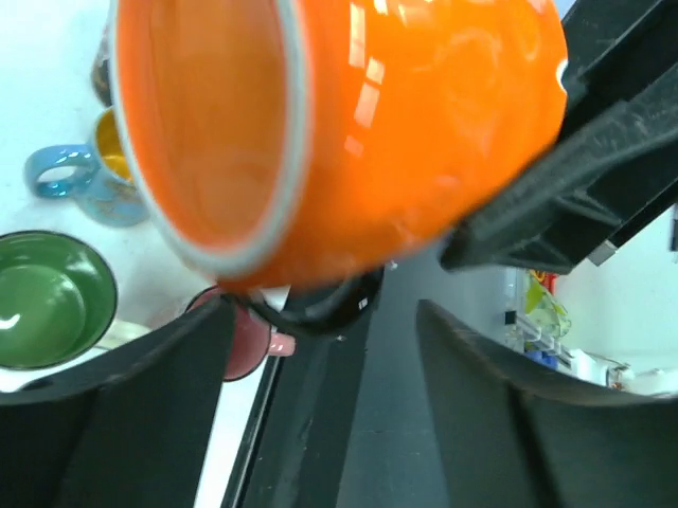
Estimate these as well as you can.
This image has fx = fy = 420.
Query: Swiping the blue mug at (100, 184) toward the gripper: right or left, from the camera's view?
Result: right
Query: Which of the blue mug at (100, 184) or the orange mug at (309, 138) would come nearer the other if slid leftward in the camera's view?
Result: the orange mug
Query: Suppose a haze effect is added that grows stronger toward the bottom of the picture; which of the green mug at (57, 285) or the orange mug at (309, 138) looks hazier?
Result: the green mug
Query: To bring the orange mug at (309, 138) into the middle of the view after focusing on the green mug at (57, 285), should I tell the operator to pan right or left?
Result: right
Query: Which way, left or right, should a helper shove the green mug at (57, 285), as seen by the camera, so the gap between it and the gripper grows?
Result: left
